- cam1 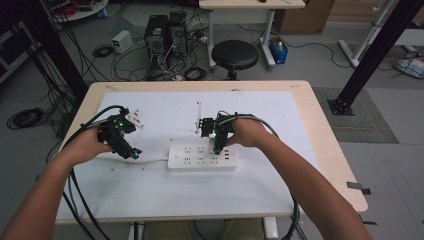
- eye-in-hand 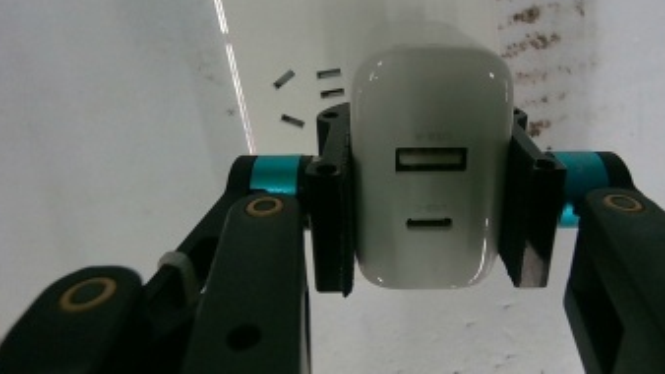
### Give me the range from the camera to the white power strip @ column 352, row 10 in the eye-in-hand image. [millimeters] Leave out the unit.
132

